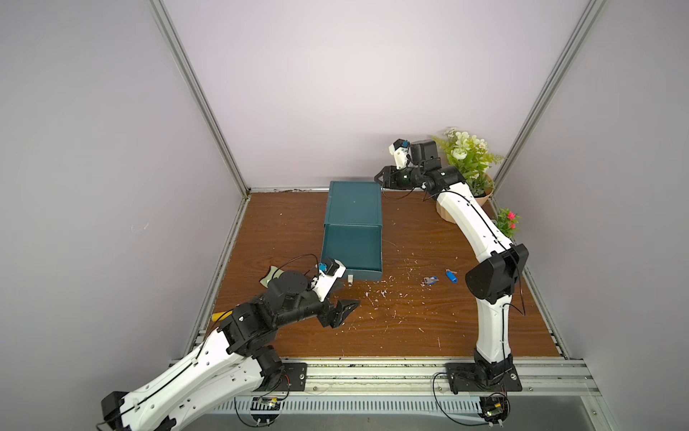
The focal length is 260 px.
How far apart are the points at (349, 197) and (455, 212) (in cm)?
39.8
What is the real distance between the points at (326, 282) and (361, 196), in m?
0.40
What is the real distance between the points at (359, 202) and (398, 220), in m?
0.31
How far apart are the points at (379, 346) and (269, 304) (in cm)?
45.6
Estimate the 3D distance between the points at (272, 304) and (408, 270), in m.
0.60
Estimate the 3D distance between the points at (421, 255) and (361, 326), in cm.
35.4
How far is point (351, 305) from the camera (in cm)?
60.6
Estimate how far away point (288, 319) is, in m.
0.54
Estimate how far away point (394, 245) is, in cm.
104.1
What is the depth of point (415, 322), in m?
0.85
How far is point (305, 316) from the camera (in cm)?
56.1
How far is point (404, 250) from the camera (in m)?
1.03
